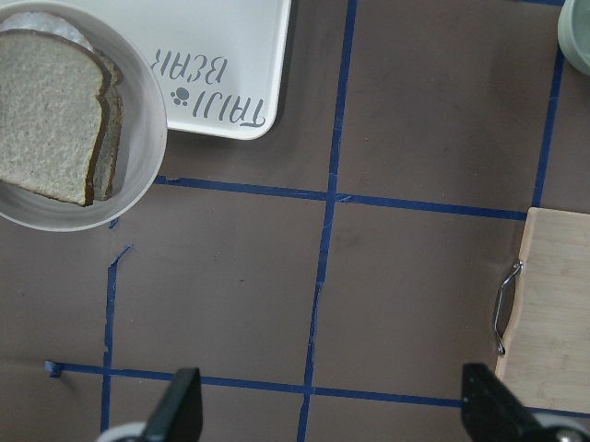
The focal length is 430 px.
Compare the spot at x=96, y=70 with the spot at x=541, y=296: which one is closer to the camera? The spot at x=96, y=70, it seems.
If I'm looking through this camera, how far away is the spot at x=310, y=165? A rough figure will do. The spot at x=310, y=165 sits about 48 centimeters away.
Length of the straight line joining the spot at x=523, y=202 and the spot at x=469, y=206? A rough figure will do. Looks like 6 centimeters.
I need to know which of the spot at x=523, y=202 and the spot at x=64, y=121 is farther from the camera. the spot at x=523, y=202
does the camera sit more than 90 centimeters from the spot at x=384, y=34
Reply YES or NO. NO
